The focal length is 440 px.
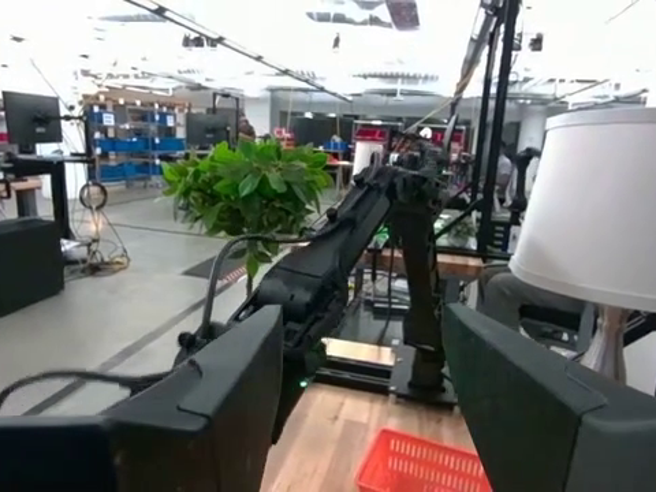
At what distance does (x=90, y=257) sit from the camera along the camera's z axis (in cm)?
404.8

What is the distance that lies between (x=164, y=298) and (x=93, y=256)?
110.7 centimetres

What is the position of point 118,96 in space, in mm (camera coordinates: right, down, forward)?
(-2624, -1871, 5520)

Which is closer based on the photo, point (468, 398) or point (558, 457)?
point (558, 457)

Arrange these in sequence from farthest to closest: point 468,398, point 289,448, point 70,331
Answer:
point 70,331 > point 289,448 > point 468,398

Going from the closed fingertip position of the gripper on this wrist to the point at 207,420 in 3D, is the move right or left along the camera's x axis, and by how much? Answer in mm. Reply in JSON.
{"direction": "left", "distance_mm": 26}

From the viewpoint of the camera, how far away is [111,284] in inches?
146.02

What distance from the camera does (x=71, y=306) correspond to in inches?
127.06

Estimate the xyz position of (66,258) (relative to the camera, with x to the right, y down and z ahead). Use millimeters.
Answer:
(-2386, 119, 4011)

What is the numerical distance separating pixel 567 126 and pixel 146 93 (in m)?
6.048

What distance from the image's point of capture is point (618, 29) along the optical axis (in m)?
4.486

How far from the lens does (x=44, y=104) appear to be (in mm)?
3891

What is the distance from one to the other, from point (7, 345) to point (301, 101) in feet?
13.777

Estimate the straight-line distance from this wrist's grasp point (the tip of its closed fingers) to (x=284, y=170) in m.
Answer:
0.517

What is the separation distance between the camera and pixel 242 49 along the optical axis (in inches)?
214.71

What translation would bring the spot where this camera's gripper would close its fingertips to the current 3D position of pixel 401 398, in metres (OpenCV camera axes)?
(0.114, 0.241, 0.644)

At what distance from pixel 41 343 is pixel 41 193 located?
1908 mm

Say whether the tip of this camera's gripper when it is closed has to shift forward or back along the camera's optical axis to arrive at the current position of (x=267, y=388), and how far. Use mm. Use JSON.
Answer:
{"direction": "back", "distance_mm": 27}

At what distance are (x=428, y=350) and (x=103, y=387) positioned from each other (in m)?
2.084

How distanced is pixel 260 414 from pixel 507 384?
43mm

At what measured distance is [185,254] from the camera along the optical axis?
4.678 meters

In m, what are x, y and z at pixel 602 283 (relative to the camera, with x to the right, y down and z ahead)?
(0.294, 0.040, 0.470)

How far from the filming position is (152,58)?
18.503ft

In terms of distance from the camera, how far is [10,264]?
9.859 ft

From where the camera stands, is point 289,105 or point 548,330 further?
point 289,105

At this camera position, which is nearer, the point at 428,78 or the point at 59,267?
the point at 59,267

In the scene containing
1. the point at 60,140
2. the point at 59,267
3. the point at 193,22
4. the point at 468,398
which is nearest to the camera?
the point at 468,398
